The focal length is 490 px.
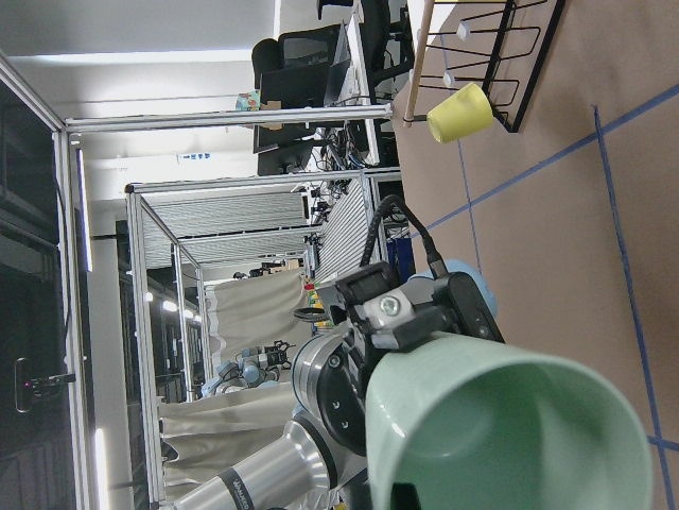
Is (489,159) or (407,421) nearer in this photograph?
(407,421)

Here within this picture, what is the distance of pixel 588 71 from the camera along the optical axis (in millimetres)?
654

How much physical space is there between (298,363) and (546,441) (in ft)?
0.678

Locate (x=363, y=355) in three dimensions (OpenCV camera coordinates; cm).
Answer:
(1.1, 5.0, 24.2)

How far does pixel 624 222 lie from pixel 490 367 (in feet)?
1.868

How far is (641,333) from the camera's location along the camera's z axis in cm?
61.4

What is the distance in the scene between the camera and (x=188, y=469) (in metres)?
1.837

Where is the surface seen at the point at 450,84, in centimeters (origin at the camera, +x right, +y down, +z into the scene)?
(16.3, -25.1, 72.9)

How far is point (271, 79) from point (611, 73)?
73.97 inches

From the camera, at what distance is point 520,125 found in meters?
0.821

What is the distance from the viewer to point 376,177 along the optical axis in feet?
6.984

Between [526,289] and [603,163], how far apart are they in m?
0.281

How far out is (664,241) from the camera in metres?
0.564

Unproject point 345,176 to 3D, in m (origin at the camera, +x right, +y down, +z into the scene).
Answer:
(0.019, -0.331, 2.125)

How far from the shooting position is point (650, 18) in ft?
1.801

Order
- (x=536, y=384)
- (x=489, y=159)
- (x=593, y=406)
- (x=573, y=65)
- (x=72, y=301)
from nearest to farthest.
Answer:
(x=593, y=406), (x=536, y=384), (x=573, y=65), (x=489, y=159), (x=72, y=301)

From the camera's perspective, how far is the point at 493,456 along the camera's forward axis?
225mm

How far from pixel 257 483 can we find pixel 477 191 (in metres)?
0.712

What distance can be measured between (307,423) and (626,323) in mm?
432

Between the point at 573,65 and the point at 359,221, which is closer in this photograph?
the point at 573,65

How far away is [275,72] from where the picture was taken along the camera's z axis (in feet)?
7.406

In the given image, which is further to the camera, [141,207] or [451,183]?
[141,207]

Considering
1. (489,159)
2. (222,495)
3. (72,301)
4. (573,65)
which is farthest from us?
(72,301)
